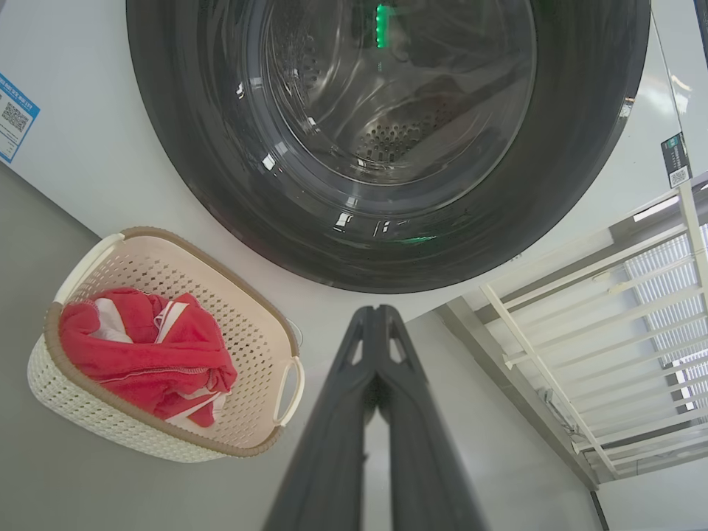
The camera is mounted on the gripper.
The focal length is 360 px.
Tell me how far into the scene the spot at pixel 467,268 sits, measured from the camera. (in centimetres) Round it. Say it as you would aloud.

Forty-four centimetres

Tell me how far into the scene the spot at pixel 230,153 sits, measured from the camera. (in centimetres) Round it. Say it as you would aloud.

Forty centimetres

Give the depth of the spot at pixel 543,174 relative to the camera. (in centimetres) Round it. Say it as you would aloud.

Thirty-six centimetres

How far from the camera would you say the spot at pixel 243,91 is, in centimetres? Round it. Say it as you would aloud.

Thirty-nine centimetres

